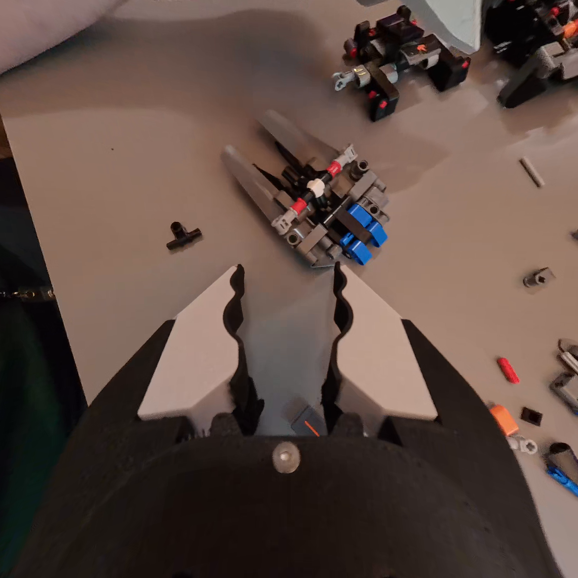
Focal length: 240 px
distance from camera to point (35, 461)?
1: 15.6 cm
2: 30.8 cm
1

Can you tell me whether point (470, 251) or point (235, 321) is closer to the camera?
1: point (470, 251)
2: point (235, 321)
2

How much farther from the viewer is point (253, 58) than point (412, 305)?
1: 2.9 cm
2: 0.7 cm
3: 1.4 cm
1

